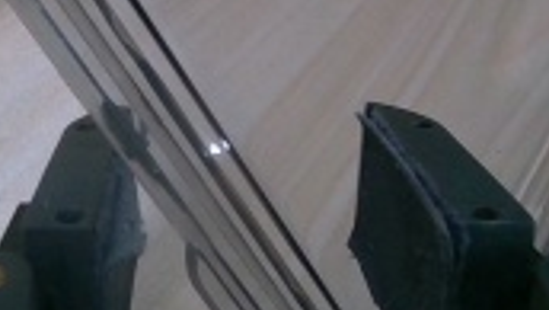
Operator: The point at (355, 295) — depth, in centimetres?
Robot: 14.1
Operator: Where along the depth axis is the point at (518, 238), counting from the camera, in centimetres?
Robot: 7.7
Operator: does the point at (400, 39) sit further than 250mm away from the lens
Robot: no
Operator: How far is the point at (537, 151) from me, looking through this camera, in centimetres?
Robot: 18.4
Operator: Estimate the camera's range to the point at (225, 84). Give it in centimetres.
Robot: 16.1
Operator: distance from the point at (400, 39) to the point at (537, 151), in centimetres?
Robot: 4.4
